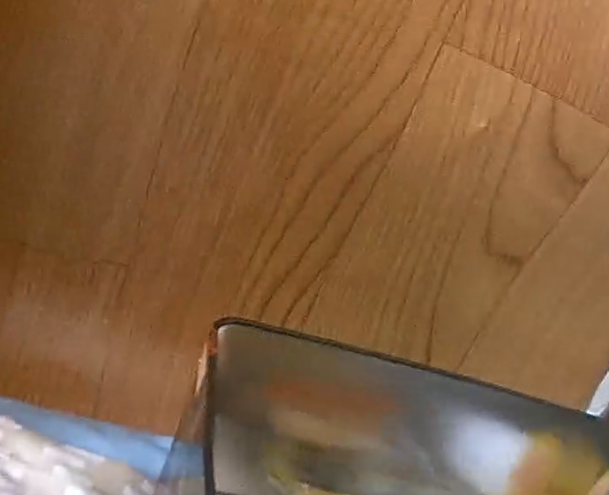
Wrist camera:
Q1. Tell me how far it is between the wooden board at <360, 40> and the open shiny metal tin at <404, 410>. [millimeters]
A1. Around 141 mm

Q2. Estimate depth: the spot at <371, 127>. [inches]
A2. Around 10.4 in

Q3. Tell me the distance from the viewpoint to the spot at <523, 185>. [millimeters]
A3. Around 282 mm

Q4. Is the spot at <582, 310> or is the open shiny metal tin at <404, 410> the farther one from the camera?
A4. The spot at <582, 310>

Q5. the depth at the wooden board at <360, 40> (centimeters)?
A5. Around 24.6 cm

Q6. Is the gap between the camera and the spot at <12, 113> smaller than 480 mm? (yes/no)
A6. Yes

